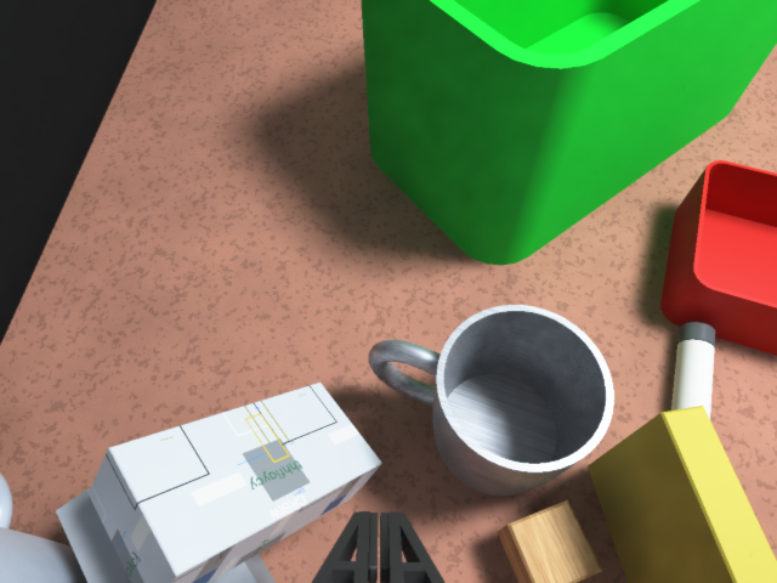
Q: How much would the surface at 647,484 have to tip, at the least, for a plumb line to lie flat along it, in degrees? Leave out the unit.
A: 0
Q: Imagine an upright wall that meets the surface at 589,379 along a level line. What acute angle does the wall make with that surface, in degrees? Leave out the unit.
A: 0
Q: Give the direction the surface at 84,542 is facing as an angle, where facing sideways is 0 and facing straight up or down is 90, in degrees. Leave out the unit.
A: 90
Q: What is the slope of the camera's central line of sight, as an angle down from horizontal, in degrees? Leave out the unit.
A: 60
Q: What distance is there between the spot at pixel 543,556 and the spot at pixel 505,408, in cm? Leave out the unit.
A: 7.5
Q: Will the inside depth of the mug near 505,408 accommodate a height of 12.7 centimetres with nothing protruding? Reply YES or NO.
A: NO
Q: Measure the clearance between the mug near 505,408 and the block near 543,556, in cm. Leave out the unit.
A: 0.9
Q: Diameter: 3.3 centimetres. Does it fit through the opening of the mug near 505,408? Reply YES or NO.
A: YES
